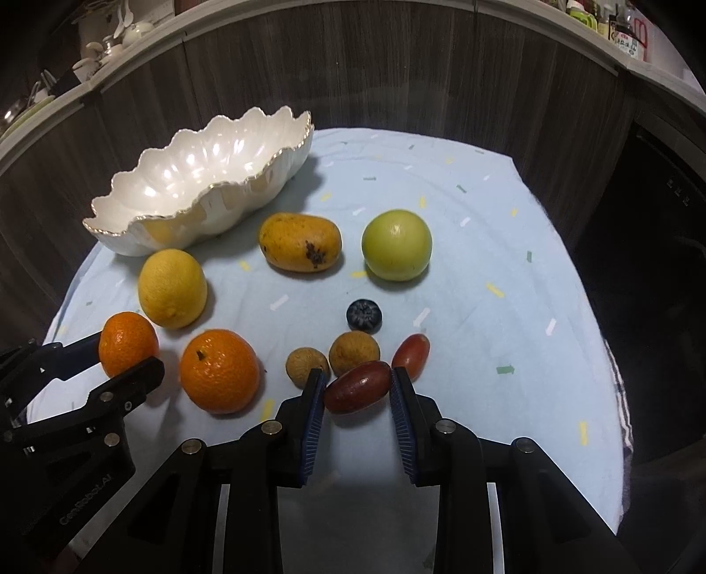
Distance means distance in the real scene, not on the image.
Query: How far is it from the point at (433, 125) over to the point at (184, 126)?
Result: Just about 58.3 cm.
Query: Measure how far the point at (140, 243) and the point at (325, 480) are from each other.
Result: I'd say 21.2 cm.
Query: From where this photo was taken, how far away is the point at (286, 472)?
Result: Looks like 6.2 cm.
Query: Which is farther from the spot the photo was taken from, the point at (433, 125) or the point at (140, 243)?
Result: The point at (433, 125) is further away.
Query: From the point at (373, 457), how far is the point at (458, 440)?
Result: I get 6.7 cm.
Query: What is the distance between the camera and the point at (325, 480)?
Result: Depth: 11.5 cm.
Query: Determine whether the point at (184, 126) is located at a distance greater than 20 cm from the camera. Reply YES or NO.
Result: YES
